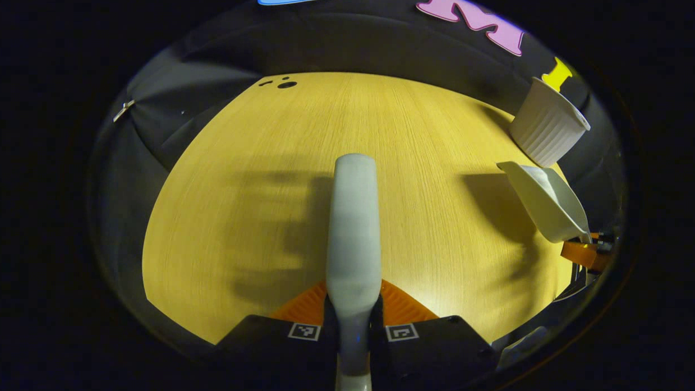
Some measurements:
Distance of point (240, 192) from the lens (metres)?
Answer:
Approx. 0.200 metres
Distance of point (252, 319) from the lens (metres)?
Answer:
Approx. 0.060 metres
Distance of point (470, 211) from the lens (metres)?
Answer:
Approx. 0.197 metres
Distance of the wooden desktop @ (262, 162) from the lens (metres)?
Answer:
Approx. 0.228 metres
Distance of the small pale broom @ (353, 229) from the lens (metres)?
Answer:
Approx. 0.113 metres
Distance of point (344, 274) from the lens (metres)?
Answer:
Approx. 0.099 metres
